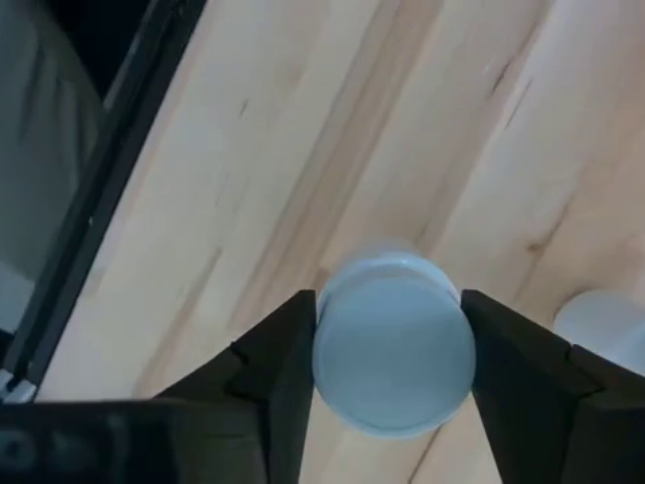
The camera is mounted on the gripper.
[request] Out of pixel <51, 386> and the sixth bottle at <393, 352>, which is closer in? Reply in plain English.
[reply] The sixth bottle at <393, 352> is closer to the camera.
[request] Is pixel <437, 183> further away from the camera than pixel <90, 105>? (yes/no)
[reply] no
[request] Which is the far one, pixel <574, 145> or pixel <62, 152>? Reply in plain English.
[reply] Pixel <62, 152> is deeper.
[request] What's the camera depth reading for pixel <625, 24>? Roughly is fine. Reply in plain English.
[reply] Looks like 180 millimeters.
[request] Tell me the distance from the viewpoint to pixel <207, 190>. Roughly is fine. Reply in plain English.
[reply] Its depth is about 205 millimeters.
[request] How long would a straight line from pixel <437, 183> to the sixth bottle at <393, 352> be? Roughly is fine. Reply in plain English.
[reply] Around 121 millimeters.
[request] Kindly provide the distance between pixel <207, 190> and pixel <62, 152>. Roughly is fine. Reply in plain English.
[reply] It's about 304 millimeters.
